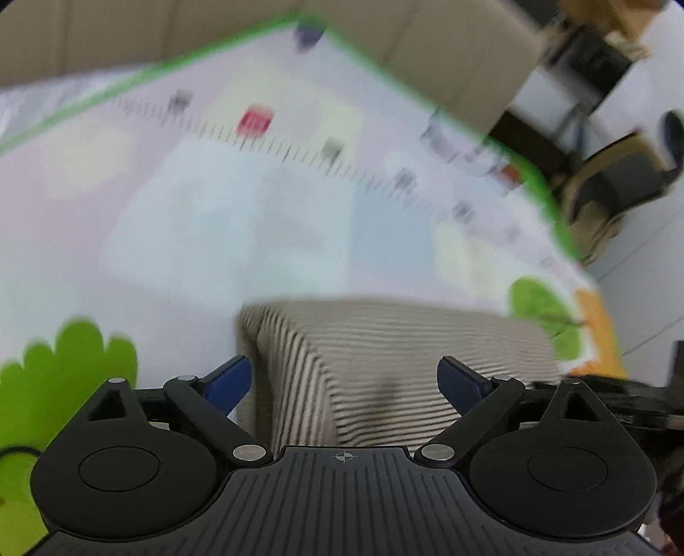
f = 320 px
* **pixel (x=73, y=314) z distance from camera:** 0.157 m.
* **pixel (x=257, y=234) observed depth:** 0.252 m.
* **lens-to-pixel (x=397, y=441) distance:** 0.132 m.
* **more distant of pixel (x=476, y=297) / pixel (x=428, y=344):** Pixel (x=476, y=297).
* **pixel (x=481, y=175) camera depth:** 0.505 m.
